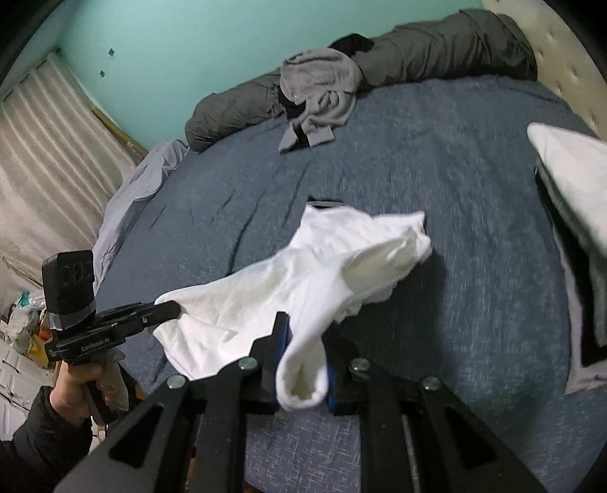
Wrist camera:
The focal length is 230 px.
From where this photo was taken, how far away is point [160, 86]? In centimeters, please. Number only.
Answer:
103.9
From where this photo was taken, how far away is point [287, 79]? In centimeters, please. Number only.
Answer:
72.0
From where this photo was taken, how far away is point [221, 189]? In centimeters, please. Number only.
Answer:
73.2
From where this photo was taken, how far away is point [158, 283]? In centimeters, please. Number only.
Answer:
62.8
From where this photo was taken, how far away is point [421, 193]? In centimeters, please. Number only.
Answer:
36.0
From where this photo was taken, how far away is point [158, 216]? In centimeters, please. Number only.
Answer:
95.3
